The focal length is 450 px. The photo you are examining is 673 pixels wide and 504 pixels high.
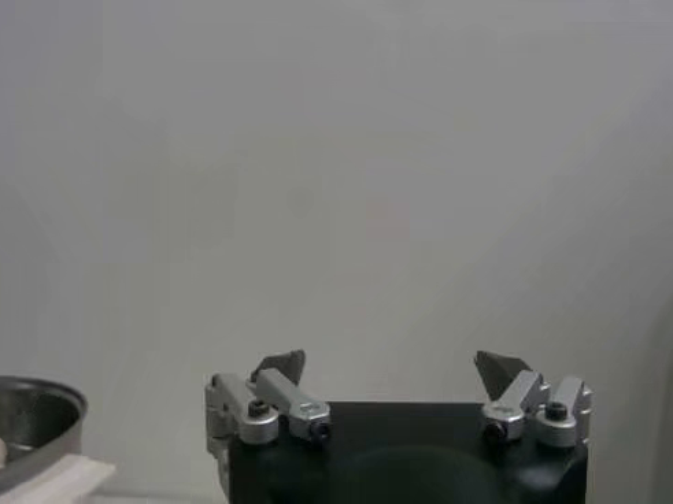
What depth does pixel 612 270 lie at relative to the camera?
1.937ft

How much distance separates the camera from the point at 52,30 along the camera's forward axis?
0.688 metres

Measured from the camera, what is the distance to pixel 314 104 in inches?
24.95

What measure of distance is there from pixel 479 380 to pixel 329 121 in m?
0.423

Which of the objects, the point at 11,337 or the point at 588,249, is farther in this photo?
the point at 11,337

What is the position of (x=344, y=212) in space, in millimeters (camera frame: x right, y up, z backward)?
(13, 55, -637)

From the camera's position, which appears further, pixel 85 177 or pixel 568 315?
pixel 85 177

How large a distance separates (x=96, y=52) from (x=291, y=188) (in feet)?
1.148

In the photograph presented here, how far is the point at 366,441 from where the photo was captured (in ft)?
0.468

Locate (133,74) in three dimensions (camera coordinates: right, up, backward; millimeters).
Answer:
(-293, 257, -673)

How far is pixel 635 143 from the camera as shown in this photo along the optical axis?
572mm

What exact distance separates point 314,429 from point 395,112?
0.543 m

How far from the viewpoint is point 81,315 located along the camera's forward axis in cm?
69.3

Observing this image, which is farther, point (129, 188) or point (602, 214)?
point (129, 188)

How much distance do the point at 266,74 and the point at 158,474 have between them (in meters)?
0.606

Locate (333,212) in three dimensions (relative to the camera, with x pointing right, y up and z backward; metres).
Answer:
(-0.003, 0.055, -0.639)

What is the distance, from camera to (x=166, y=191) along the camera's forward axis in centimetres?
67.3

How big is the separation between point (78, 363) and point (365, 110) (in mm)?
562

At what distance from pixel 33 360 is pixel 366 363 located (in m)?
0.498

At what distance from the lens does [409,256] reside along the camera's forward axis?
24.71 inches

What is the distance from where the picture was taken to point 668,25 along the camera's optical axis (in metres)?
0.553
